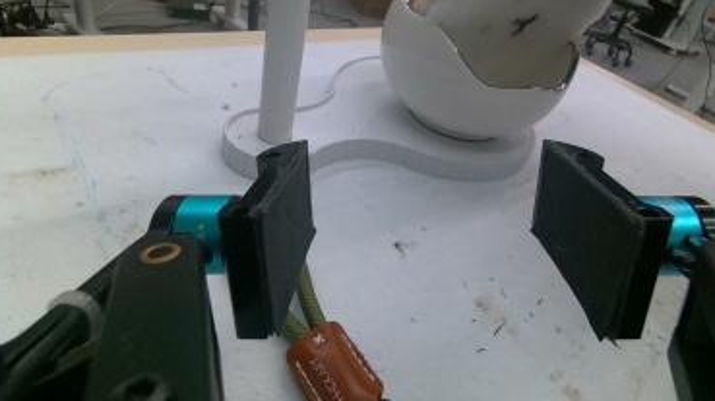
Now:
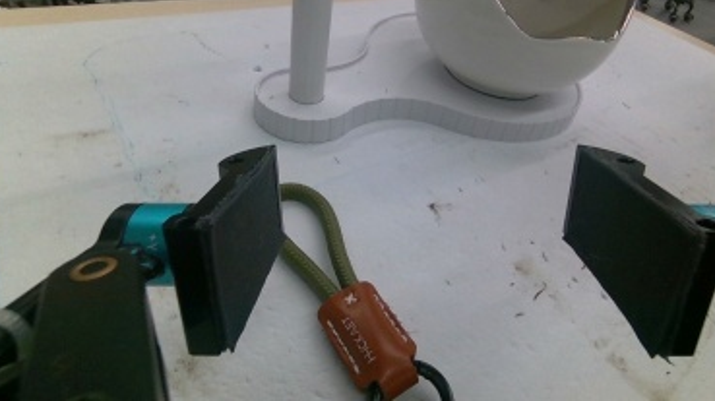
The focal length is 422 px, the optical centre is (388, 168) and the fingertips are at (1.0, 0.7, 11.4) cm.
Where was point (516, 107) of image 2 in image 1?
[475, 149]
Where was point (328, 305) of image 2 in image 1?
[296, 346]
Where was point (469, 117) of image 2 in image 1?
[432, 158]
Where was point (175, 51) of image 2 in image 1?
[141, 87]
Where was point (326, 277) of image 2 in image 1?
[295, 318]
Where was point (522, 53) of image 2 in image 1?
[480, 99]
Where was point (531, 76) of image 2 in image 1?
[489, 120]
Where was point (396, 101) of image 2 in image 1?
[362, 142]
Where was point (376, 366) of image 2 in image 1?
out of view
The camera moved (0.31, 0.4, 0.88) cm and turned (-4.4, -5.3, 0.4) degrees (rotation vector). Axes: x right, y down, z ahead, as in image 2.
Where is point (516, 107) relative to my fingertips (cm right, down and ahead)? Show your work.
Same point in image 1: (475, 149)
Lens distortion: small
Without the rotation = (475, 149) rotated by (4.4, 5.3, -0.4) degrees = (517, 115)
Shift in y = 115 - 107 = 8 px, too small to triangulate
Depth by eye ~ 28.5 cm
Right of the camera = (x - centre x) * depth / focal length = (516 - 388) * 28.5 / 422 = 8.6 cm
Down from the camera = (y - centre y) * depth / focal length = (107 - 168) * 28.5 / 422 = -4.1 cm
Offset = (right, down, depth) - fingertips = (8.6, -4.1, 28.5) - (1.0, 0.7, 11.4) = (7.6, -4.8, 17.1) cm
Between the fingers? no
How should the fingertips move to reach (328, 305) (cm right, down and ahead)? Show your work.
Same point in image 1: (296, 346)
Lens distortion: small
Without the rotation = (296, 346) rotated by (4.4, 5.3, -0.4) degrees = (339, 307)
Shift in x = 339 - 328 = 11 px
Pixels from centre = 339 - 388 = -49 px
Depth = (focal length * move right - pixels from centre * move ahead) / shift = (422 * 0.31 - (-49) * 0.88) / 11 = (130.82 - (-43.12)) / 11 = 173.94 / 11 = 15.8 cm
Right of the camera = (x - centre x) * depth / focal length = (328 - 388) * 15.8 / 422 = -2.2 cm
Down from the camera = (y - centre y) * depth / focal length = (305 - 168) * 15.8 / 422 = 5.1 cm
Offset = (right, down, depth) - fingertips = (-2.2, 5.1, 15.8) - (1.0, 0.7, 11.4) = (-3.2, 4.4, 4.4) cm
Between the fingers? no
